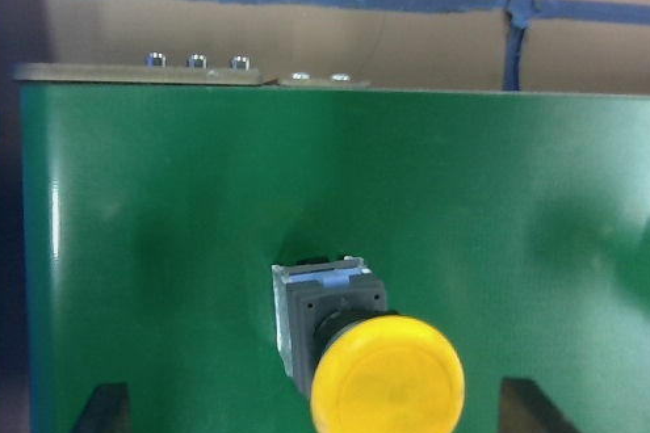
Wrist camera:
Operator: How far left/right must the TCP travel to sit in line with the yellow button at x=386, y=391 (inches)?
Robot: Right: 0.8 inches.
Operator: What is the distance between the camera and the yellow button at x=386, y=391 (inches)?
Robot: About 6.1 inches.
